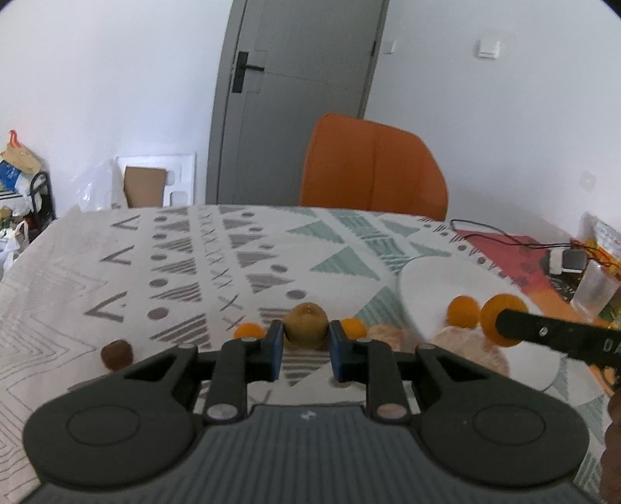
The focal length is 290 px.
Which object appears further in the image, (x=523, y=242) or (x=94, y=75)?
(x=94, y=75)

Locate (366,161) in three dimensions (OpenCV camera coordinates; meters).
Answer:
(0.158, -0.265, 0.740)

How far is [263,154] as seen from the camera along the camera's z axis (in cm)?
153.3

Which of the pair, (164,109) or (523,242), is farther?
(164,109)

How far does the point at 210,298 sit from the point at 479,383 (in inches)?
8.60

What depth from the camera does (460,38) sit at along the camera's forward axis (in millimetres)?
830

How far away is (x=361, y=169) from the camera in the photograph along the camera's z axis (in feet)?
2.402

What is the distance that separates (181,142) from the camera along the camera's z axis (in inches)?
52.79

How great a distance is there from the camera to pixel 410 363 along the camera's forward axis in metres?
0.094

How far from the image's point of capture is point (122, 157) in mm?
1249

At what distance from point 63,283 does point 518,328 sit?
385mm

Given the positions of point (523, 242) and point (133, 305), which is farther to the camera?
point (523, 242)

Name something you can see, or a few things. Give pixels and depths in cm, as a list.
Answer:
- kiwi (306, 323): 14.0 cm
- bench (117, 271): 24.6 cm

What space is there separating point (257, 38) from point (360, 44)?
23.85 inches

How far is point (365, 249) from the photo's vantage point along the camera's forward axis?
37.8 centimetres

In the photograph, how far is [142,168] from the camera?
4.236 feet

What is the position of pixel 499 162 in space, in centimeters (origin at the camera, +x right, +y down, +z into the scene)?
(67.7, -34.3, 82.0)

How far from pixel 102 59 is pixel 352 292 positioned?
5.395 ft
